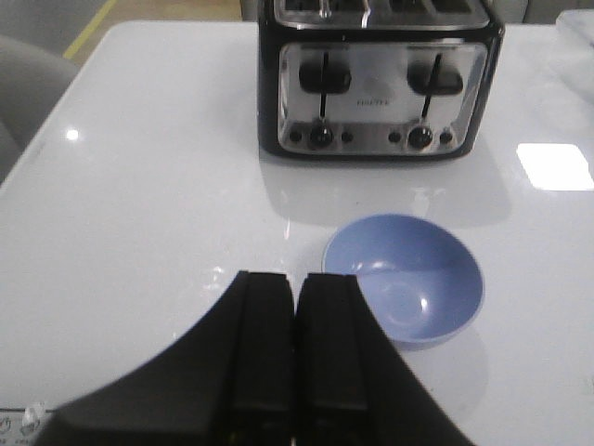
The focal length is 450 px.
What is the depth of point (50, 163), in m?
0.57
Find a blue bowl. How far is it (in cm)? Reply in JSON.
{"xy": [419, 279], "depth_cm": 43.9}
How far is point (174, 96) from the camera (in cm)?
68.2
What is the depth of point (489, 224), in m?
0.50
